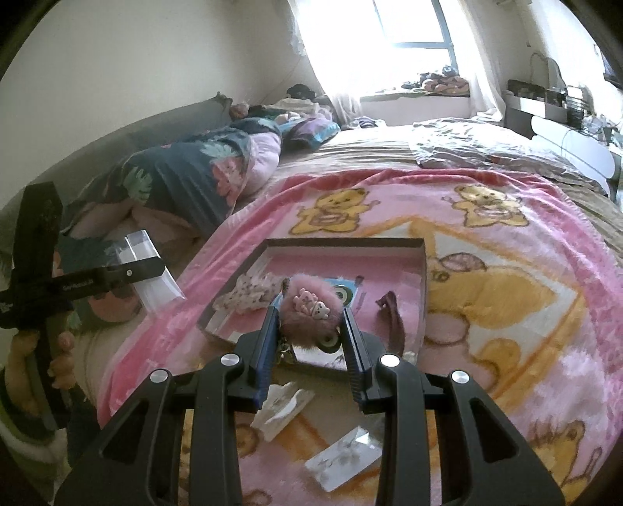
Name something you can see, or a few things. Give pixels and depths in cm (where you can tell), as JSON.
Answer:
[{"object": "shallow dark tray", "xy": [421, 268]}, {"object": "fluffy pink hair clip", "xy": [310, 311], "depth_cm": 10.8}, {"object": "white spotted scrunchie", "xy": [249, 293], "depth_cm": 35.6}]

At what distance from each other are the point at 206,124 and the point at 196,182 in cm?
144.0

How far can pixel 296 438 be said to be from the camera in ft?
0.622

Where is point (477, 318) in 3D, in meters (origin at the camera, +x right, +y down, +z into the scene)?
(0.215, 0.080, 0.242)

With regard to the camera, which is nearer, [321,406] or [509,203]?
[321,406]

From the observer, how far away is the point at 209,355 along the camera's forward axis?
0.311 m

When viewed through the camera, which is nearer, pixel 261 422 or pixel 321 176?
pixel 261 422

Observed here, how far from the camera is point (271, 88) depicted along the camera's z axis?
2336 millimetres

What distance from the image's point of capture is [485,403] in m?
0.046

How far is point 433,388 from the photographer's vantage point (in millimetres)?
62

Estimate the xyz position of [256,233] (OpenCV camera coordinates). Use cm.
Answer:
(-12.9, -5.4, 57.5)

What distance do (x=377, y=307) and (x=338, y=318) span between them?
21.7 centimetres

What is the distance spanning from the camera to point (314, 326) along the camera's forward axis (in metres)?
0.106

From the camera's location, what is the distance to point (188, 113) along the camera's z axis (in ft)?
4.791

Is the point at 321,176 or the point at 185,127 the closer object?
the point at 321,176

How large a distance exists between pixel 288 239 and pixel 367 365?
388 millimetres

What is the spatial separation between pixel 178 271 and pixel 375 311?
51.3 centimetres

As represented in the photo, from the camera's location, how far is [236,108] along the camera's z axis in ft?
5.794
